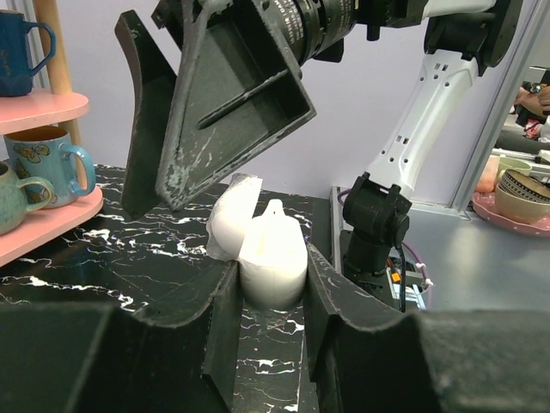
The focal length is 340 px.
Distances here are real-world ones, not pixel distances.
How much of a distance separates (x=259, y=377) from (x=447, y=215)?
594mm

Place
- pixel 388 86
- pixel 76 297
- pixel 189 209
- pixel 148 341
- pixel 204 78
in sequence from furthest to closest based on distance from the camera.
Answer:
pixel 388 86, pixel 189 209, pixel 76 297, pixel 204 78, pixel 148 341

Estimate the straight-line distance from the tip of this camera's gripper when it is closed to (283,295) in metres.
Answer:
0.039

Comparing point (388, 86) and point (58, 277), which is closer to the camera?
point (58, 277)

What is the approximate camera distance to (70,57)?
0.735 m

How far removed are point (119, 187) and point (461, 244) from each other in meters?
0.699

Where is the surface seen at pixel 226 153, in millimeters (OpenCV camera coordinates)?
(-22, -24, 146)

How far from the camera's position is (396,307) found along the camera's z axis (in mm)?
466

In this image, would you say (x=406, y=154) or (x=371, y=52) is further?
(x=371, y=52)

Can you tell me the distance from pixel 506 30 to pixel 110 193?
0.694 meters

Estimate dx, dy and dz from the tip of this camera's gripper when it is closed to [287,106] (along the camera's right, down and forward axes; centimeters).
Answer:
(0.7, -6.9, 1.2)

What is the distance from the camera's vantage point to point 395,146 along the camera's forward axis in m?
0.450

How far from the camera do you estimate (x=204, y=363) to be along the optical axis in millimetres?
54

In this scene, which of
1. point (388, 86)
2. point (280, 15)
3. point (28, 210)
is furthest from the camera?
point (388, 86)

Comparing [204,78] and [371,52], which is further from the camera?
[371,52]

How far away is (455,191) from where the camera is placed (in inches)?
30.85

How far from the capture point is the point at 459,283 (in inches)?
21.26

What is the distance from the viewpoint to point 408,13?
0.806 feet

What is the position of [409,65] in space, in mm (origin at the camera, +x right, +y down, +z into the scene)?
(276, -297, 687)

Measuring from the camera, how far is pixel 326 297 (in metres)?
0.087

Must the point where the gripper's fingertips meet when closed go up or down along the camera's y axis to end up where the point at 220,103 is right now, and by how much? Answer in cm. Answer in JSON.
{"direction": "up", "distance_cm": 6.5}

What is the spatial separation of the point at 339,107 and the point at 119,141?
53.4cm

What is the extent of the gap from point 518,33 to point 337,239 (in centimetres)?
52.4

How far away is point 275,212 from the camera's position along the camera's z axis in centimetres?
13.1

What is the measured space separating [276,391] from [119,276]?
0.268m

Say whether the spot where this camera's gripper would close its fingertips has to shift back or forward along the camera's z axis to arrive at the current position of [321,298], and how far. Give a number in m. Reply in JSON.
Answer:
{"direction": "back", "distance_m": 0.063}

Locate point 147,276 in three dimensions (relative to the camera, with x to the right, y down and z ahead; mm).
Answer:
(-183, 95, 473)
